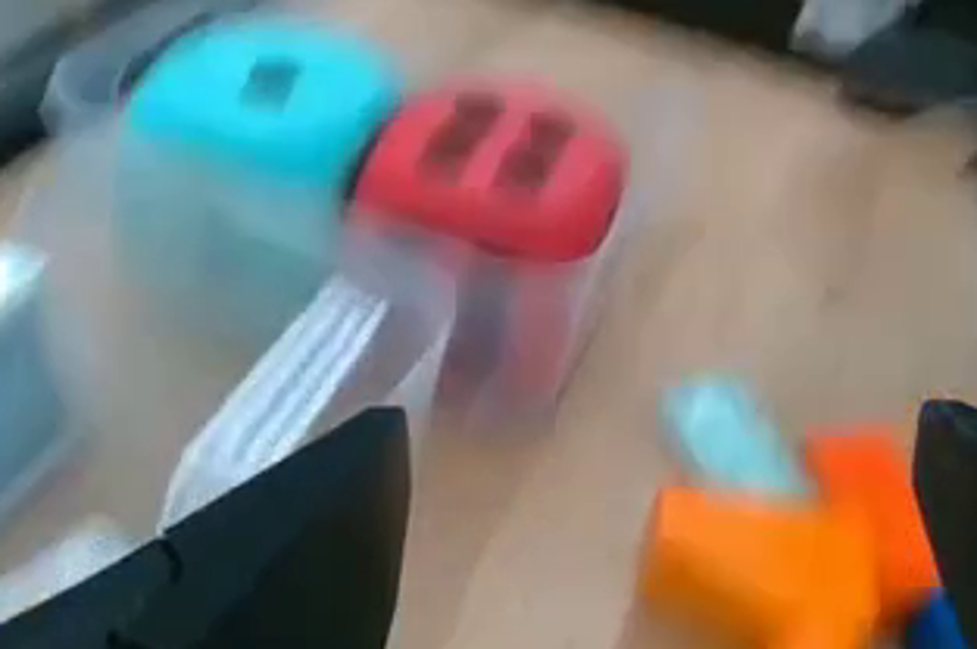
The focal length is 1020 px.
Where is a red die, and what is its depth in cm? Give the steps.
Location: (497, 160)
Endpoints: (389, 127), (616, 206)
Size in pixels = sqrt((616 - 389)^2 + (206 - 127)^2) = 240 px
Real size ≈ 7.7 cm
Distance from the camera = focal length * real size / size in pixels = 1020 * 7.7 / 240 = 32.7 cm
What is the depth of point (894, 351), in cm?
40.4
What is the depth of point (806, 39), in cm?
56.4
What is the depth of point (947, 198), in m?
0.49
